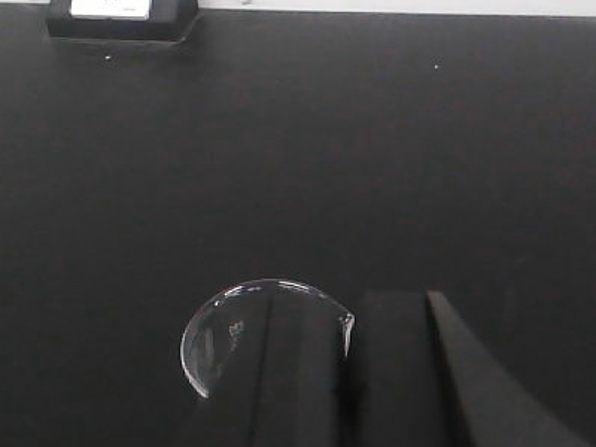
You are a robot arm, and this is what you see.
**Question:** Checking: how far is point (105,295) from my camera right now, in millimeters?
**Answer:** 508 millimeters

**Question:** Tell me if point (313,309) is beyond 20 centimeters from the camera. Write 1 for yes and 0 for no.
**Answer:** 0

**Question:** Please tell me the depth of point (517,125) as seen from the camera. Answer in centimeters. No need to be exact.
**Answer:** 64 centimeters

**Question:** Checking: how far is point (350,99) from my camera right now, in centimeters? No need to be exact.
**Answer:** 69 centimeters

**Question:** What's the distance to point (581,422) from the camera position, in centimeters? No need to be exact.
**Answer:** 41 centimeters

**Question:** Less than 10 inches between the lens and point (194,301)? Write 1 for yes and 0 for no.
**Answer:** 0

